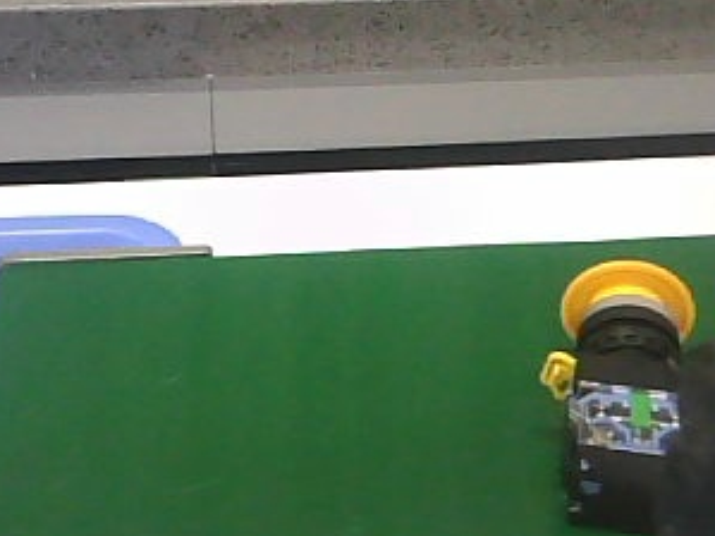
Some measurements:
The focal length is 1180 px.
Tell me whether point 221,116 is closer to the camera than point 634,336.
No
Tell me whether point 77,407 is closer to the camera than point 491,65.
Yes
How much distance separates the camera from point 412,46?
547 millimetres
